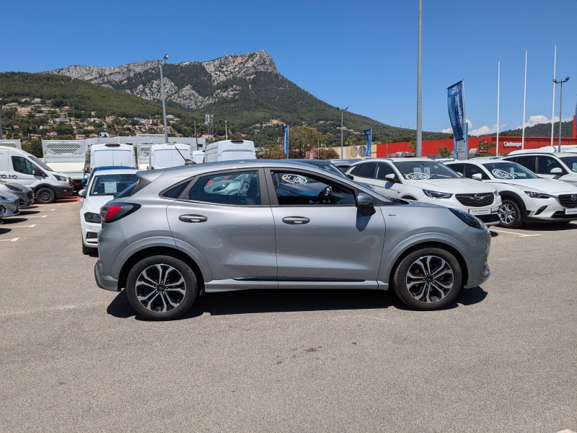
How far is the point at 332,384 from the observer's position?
342 centimetres

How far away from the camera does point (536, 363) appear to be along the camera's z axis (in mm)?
3662

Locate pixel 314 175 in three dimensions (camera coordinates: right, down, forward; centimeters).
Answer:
(28, -45, 491)

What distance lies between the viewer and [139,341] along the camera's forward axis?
429 cm

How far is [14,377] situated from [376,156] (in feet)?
245

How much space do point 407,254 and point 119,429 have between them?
328cm

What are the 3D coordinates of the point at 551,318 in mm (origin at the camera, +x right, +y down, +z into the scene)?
(2713, 1053, 4684)

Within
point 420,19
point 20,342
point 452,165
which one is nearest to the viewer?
point 20,342

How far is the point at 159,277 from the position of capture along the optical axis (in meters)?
4.75

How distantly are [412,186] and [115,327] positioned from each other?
727 centimetres

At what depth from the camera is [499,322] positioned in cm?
460

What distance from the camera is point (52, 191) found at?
2050 centimetres

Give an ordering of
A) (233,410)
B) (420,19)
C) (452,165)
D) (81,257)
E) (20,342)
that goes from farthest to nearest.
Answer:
(420,19)
(452,165)
(81,257)
(20,342)
(233,410)

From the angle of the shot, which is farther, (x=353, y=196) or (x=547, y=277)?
(x=547, y=277)

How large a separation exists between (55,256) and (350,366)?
6793mm

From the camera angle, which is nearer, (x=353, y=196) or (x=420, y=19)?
(x=353, y=196)

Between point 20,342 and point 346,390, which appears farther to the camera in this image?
point 20,342

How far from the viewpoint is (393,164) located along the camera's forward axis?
36.0 ft

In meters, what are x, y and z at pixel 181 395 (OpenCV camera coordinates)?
(-0.77, 1.29, 3.28)

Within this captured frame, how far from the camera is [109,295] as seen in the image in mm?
5863

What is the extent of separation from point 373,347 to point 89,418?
2330 mm

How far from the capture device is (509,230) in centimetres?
1052

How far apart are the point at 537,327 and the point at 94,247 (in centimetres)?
709
